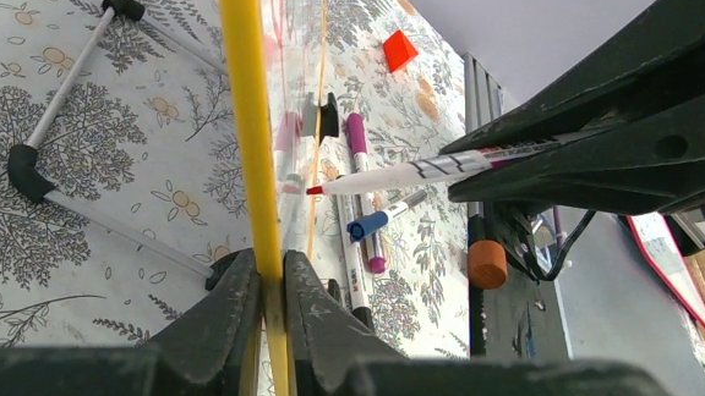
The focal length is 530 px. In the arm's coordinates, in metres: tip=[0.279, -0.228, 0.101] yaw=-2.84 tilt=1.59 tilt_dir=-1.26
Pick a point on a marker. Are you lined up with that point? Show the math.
Marker: at (358, 133)
Going straight down, the gripper lands at: (128, 369)
Gap right in the picture ≈ 0.144 m
Gap up in the picture ≈ 0.222 m
Picture right, in the arm's axes = (cos(yaw), sin(yaw)) = (cos(-2.84), sin(-2.84)) = (-0.955, -0.297)
Picture up, in the arm's axes = (-sin(yaw), cos(yaw)) = (0.297, -0.955)
Move = gap right * picture right + gap up * picture up = 0.144 * (-0.955, -0.297) + 0.222 * (0.297, -0.955) = (-0.072, -0.255) m
Target = tip + move = (0.279, -0.228) + (-0.072, -0.255) = (0.207, -0.483) m
Distance to move = sqrt((-0.072)^2 + (-0.255)^2) = 0.265 m
Lined up (within 0.02 m)? 0.265 >= 0.02, so no
